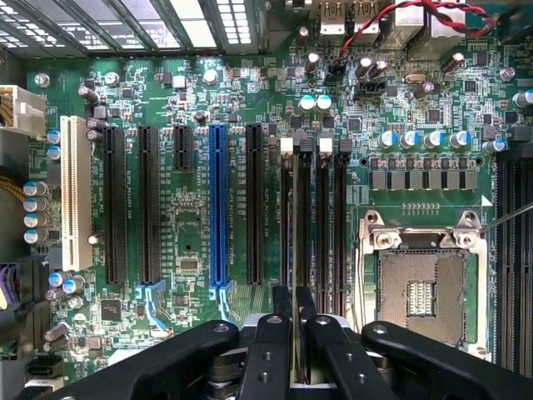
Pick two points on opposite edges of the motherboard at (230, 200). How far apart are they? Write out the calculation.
True span: about 27.0 cm
Endpoints: (32, 210), (497, 187)
Apparent span = sqrt((497 - 32)^2 + (210 - 187)^2) = 466 px
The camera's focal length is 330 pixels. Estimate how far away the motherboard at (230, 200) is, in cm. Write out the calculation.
Depth = focal length * true span / apparent span = 330 * 27.0 / 466 = 19.1 cm
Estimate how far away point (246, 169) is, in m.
0.19
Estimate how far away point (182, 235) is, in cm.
19.4
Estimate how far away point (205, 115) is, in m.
0.19
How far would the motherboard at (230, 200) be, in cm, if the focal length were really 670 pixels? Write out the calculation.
Depth = focal length * true span / apparent span = 670 * 27.0 / 466 = 38.8 cm
